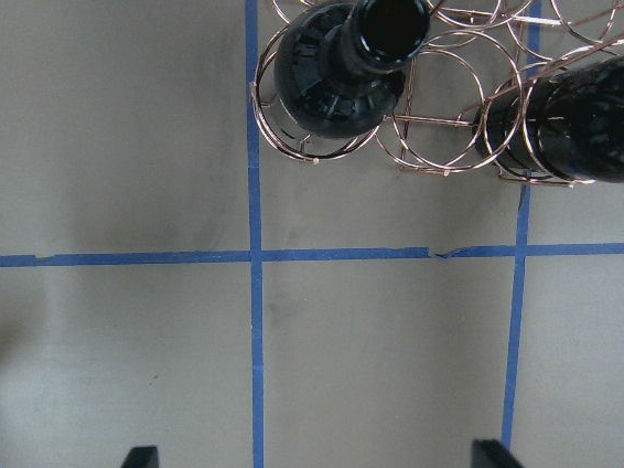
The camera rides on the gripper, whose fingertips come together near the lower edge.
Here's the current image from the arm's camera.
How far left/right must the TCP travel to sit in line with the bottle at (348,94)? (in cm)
Should be 2.5 cm to the right.
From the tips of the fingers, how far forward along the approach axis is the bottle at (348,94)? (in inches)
I'd say 4.2 in.
